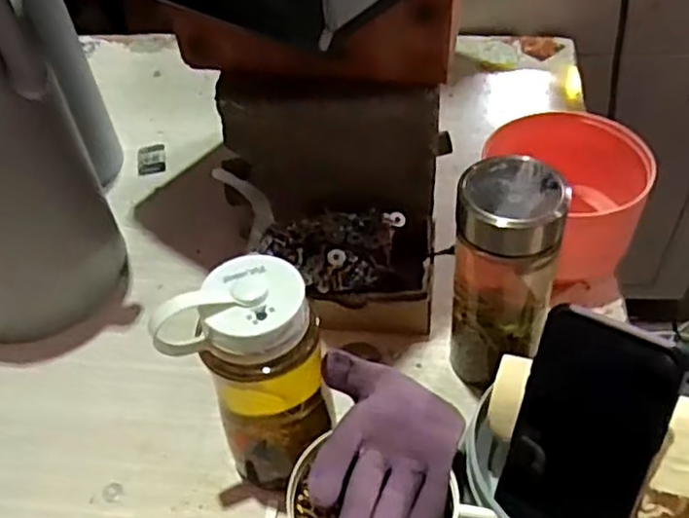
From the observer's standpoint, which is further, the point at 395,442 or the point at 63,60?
the point at 63,60

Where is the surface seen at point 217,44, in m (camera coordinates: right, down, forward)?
(-0.104, -0.176, 0.550)

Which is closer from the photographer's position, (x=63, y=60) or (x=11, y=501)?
(x=11, y=501)

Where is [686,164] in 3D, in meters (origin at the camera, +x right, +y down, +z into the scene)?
(0.570, -0.158, 1.115)

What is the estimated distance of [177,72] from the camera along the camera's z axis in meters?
0.93

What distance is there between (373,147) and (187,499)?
1.063 feet

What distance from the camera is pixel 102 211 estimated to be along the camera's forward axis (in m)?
0.64

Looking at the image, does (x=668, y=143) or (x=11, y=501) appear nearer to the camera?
(x=11, y=501)

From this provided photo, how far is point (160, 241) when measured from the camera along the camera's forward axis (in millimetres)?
708

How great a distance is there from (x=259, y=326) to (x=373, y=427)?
122 mm

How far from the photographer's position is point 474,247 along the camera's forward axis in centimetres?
47.1

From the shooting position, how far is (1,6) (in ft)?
1.46

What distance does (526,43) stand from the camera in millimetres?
924

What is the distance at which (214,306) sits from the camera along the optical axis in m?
0.40

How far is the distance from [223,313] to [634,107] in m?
0.84

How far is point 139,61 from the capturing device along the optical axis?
95.0cm

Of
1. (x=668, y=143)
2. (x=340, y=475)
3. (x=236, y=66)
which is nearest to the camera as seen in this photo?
(x=340, y=475)

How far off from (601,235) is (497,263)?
7.00 inches

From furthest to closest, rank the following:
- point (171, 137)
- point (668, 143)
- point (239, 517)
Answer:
1. point (668, 143)
2. point (171, 137)
3. point (239, 517)

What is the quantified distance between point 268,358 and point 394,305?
20.6 centimetres

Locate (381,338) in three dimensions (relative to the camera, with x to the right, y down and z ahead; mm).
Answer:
(34, 72, 607)

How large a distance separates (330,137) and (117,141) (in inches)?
13.73

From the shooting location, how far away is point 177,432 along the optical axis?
0.56m
